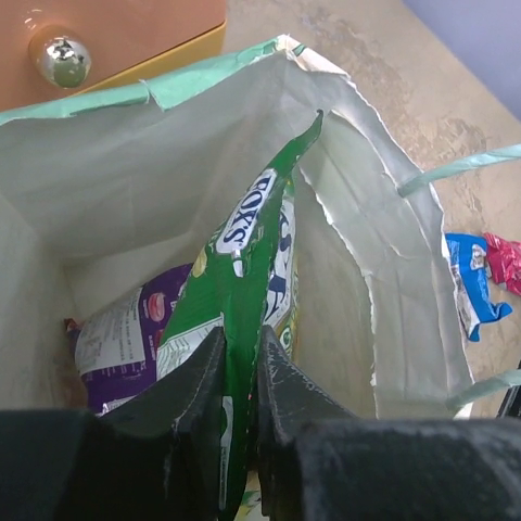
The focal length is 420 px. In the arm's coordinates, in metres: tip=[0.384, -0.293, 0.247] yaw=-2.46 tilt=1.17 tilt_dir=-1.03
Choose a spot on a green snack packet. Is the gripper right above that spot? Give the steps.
Green snack packet: pixel (225, 293)
Spot straight below the gripper: (242, 335)
Offset right in the picture ≈ -0.011 m
Offset up in the picture ≈ 0.010 m
Picture right, in the arm's axes = (cos(yaw), sin(yaw)) = (cos(-2.46), sin(-2.46)) = (-0.777, -0.630)
Picture up, in the arm's axes = (-sin(yaw), cos(yaw)) = (0.630, -0.777)
Move = offset right × picture right + offset up × picture up = -0.011 × (-0.777, -0.630) + 0.010 × (0.630, -0.777) = (0.015, -0.001) m
Target = tip + move = (0.384, -0.293) + (0.015, -0.001) = (0.399, -0.294) m
Length of the move = √(0.015² + (-0.001)²) = 0.015 m
Lined up (within 0.02 m)? 0.015 < 0.02, so yes
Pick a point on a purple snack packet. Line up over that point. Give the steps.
Purple snack packet: pixel (114, 346)
Spot straight below the gripper: (242, 335)
Offset right in the picture ≈ -0.044 m
Offset up in the picture ≈ 0.011 m (as if seen from straight overhead; perspective puts the point's pixel below the landing spot)
Picture right, in the arm's axes = (cos(yaw), sin(yaw)) = (cos(-2.46), sin(-2.46)) = (-0.777, -0.630)
Picture up, in the arm's axes = (-sin(yaw), cos(yaw)) = (0.630, -0.777)
Move = offset right × picture right + offset up × picture up = -0.044 × (-0.777, -0.630) + 0.011 × (0.630, -0.777) = (0.041, 0.019) m
Target = tip + move = (0.384, -0.293) + (0.041, 0.019) = (0.425, -0.274) m
Length of the move = √(0.041² + 0.019²) = 0.045 m
Lined up before moving (within 0.02 m)? 0.045 ≥ 0.02, so no
